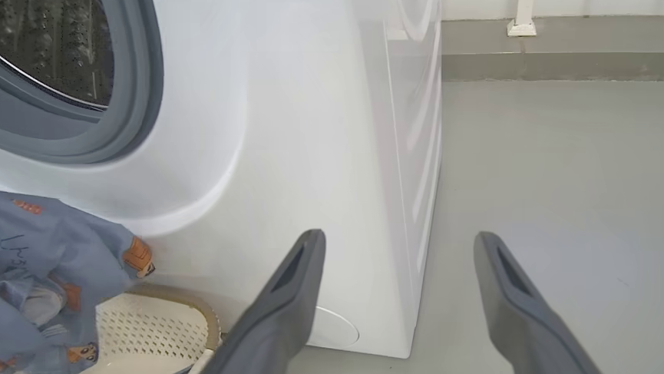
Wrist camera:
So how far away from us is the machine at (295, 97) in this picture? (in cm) 22.0 cm
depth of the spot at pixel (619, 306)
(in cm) 42.6 cm
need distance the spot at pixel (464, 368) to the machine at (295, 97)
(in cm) 38.4 cm
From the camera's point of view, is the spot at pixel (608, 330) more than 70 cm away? no
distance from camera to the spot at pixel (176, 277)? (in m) 0.434 m
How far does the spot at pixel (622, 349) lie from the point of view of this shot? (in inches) 15.4 in
